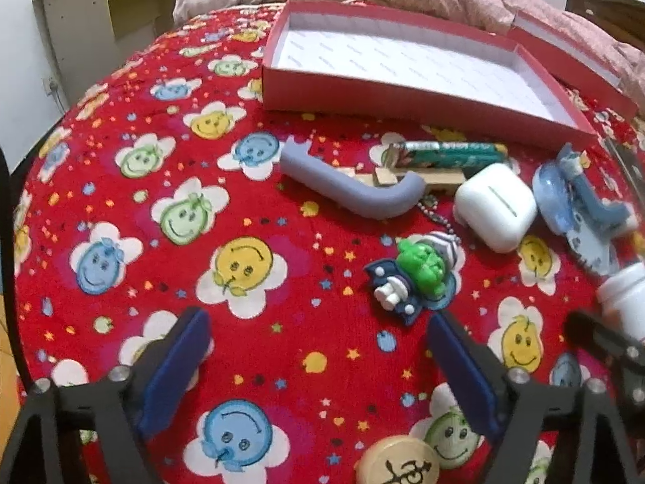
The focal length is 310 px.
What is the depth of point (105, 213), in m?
0.14
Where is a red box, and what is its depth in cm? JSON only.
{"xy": [341, 58], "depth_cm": 24.3}
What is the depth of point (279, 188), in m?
0.16
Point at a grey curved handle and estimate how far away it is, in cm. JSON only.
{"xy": [366, 202], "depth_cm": 14.1}
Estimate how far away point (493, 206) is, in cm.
13.4
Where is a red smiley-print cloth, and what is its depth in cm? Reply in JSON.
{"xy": [157, 204], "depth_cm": 14.9}
